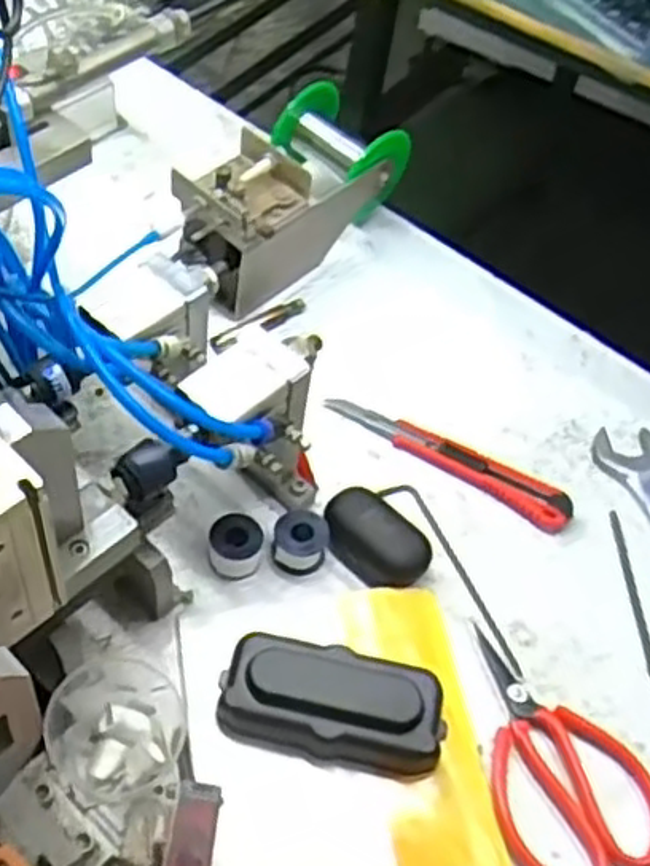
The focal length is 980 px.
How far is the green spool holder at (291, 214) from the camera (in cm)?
67.0
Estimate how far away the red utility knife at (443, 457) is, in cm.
58.8
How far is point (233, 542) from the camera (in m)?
0.529
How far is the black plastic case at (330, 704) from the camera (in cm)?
48.3
